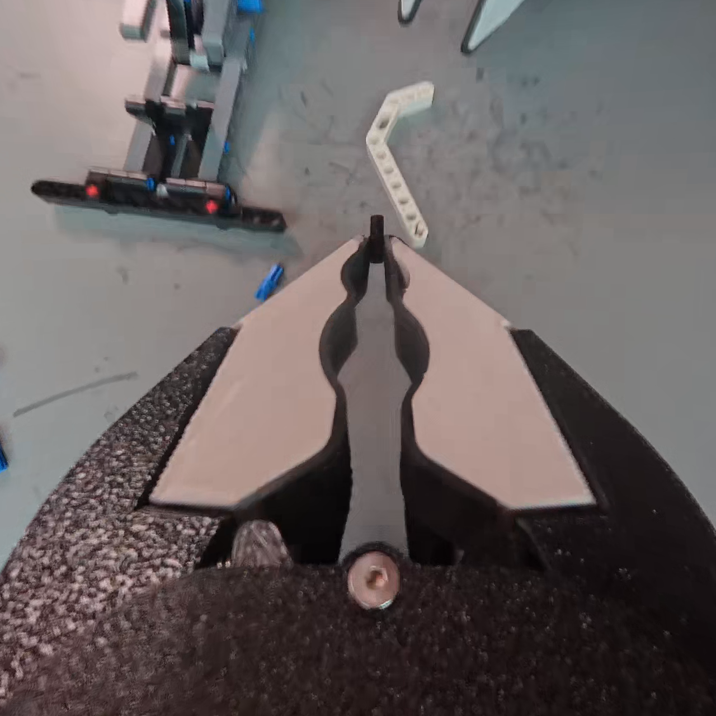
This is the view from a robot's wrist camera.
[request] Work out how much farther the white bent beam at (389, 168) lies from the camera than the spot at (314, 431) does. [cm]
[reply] 11.0
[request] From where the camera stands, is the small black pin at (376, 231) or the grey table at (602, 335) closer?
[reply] small black pin
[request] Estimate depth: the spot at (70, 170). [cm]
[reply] 19.6
